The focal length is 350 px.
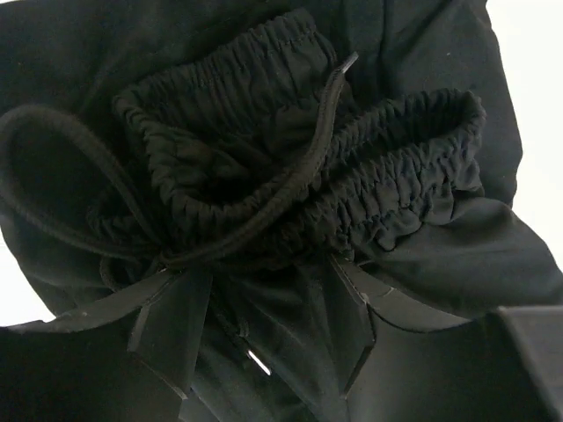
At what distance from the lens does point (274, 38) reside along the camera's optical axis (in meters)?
0.129

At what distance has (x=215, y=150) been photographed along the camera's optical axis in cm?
13.3

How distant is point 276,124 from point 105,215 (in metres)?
0.074

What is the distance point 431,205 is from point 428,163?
18 mm

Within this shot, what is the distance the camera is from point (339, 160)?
0.423 ft

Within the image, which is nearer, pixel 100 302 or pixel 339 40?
pixel 100 302

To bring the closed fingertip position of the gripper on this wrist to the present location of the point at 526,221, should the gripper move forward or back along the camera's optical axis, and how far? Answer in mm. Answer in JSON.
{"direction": "forward", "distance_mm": 68}

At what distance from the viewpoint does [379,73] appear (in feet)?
0.486

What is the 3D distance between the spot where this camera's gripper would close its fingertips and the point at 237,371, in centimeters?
5.4

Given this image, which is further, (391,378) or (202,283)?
(202,283)

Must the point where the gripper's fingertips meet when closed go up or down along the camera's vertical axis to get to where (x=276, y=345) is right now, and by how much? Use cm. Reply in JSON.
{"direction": "down", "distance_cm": 3.8}

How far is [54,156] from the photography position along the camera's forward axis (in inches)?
5.08

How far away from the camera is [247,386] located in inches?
6.11

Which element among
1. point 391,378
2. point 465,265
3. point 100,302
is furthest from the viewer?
point 465,265

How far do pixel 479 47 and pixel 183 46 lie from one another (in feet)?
0.426

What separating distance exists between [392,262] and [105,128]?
0.127 meters

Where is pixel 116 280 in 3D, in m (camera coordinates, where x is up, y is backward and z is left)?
(-0.026, -0.135, 0.066)

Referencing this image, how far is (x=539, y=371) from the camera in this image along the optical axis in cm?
3.2

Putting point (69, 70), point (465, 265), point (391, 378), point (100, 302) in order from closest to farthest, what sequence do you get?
1. point (391, 378)
2. point (100, 302)
3. point (69, 70)
4. point (465, 265)

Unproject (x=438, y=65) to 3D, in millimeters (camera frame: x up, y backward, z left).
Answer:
(66, -150, -68)

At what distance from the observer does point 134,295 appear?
0.088 meters

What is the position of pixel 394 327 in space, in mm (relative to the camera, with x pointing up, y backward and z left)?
(-20, -62, -20)

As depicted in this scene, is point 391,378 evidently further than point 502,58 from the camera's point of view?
No

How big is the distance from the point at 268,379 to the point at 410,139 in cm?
12.1

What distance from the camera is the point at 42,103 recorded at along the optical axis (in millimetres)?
128

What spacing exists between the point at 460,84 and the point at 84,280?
0.183m

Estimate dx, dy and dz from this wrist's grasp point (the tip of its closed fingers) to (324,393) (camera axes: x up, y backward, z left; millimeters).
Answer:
(-62, -2, -24)
